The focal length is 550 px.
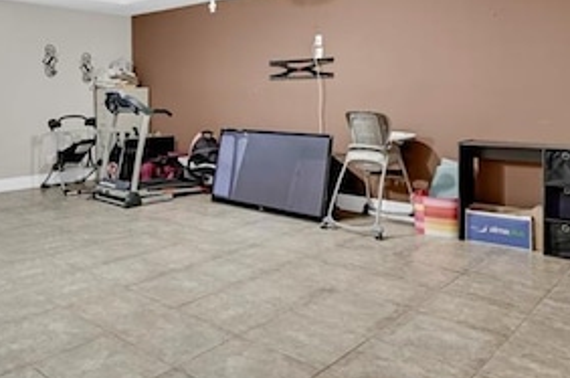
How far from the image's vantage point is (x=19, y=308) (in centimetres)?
326

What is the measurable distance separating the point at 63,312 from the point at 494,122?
4.25 m

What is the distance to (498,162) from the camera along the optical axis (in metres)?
5.75

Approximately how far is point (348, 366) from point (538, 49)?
12.2 ft

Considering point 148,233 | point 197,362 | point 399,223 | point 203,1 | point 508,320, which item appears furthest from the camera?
point 203,1

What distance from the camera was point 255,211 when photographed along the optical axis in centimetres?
638

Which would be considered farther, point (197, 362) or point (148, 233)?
point (148, 233)

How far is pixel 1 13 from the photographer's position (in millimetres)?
6397

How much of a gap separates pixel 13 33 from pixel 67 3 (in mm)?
873

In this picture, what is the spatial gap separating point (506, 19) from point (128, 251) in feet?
13.2

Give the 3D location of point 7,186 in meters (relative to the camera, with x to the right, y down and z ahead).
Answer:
(-3.71, 0.02, 6.82)

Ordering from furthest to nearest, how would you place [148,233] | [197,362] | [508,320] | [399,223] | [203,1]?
[203,1] → [399,223] → [148,233] → [508,320] → [197,362]

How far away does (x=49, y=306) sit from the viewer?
10.9 ft

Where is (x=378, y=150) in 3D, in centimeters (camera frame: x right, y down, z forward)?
(83, -40, 561)

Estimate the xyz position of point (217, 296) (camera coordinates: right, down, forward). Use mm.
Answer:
(-474, 679, 3733)

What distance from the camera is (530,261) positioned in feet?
16.4

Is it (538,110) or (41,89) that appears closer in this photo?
(538,110)

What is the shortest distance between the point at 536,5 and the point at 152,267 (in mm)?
4068

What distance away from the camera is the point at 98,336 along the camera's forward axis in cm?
300

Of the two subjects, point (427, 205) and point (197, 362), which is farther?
point (427, 205)

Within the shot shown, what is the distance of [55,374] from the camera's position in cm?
257

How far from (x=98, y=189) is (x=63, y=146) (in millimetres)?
1162

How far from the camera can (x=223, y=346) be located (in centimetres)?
304
